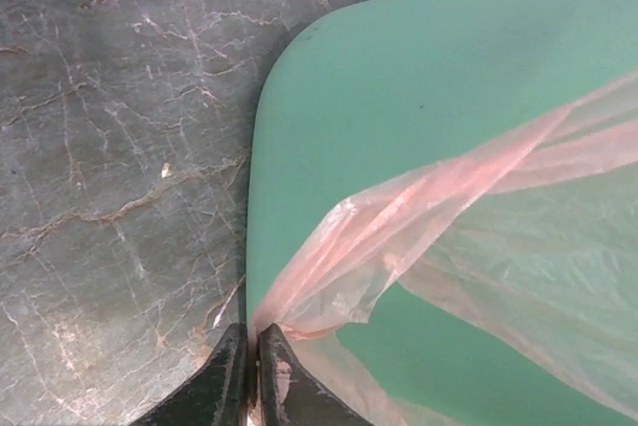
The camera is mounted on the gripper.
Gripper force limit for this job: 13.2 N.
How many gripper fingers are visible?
Two gripper fingers are visible.
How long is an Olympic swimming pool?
50 metres
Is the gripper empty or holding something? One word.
Holding
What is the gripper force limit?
The gripper force limit is 13.2 N.
By how much, and which way, is the spot at (367, 89) off to the side of the gripper?
3.6 cm to the right
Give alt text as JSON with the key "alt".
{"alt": "A dark gripper pinching thin pinkish plastic over a smooth green surface with a rounded corner, beside dark veined stone."}
